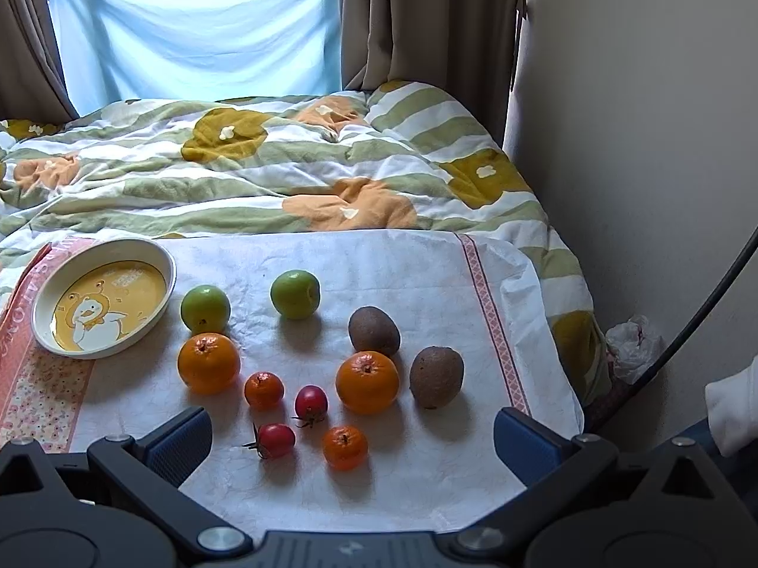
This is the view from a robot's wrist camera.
will need to grip the tomato seen at (344, 443), how wide is it
Report lengths in millimeters. Tell me briefly.
=> 38 millimetres
I'd like to know which is nearer the camera: the bowl seen at (107, 296) or the white cloth seen at (433, 473). Answer in a sentence.
=> The white cloth is in front.
